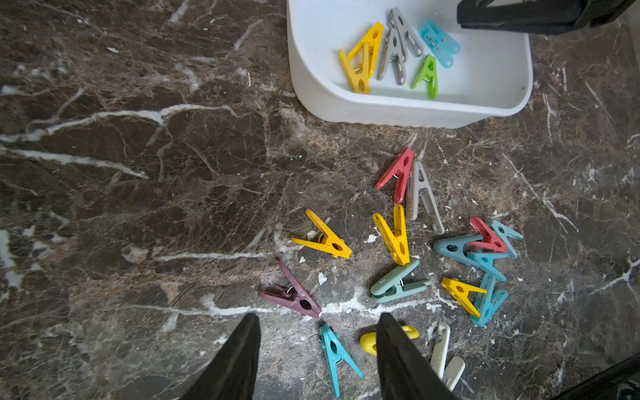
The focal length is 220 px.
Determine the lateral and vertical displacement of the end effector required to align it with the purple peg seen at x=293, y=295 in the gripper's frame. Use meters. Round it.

left: 0.02 meters, down: 0.07 meters

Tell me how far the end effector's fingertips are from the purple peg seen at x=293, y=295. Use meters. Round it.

around 0.10 meters

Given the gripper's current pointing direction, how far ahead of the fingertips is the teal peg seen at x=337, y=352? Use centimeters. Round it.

around 6 centimeters

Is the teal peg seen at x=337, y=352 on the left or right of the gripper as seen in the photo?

right

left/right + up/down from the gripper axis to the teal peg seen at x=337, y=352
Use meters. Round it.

right: 0.02 meters, down: 0.11 meters

